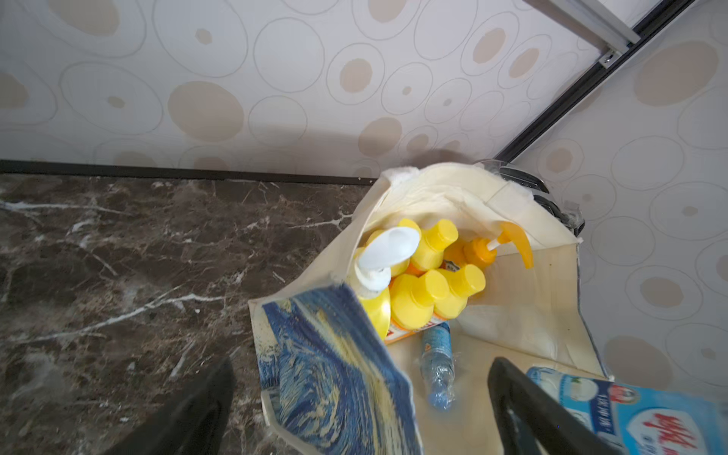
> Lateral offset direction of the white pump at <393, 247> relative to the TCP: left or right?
right
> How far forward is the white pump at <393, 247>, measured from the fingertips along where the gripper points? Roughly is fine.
0.09 metres
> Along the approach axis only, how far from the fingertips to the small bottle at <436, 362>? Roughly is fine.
0.19 metres
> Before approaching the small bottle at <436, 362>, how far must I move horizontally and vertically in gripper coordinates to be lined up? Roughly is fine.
right by 0.11 metres, then down by 0.25 metres
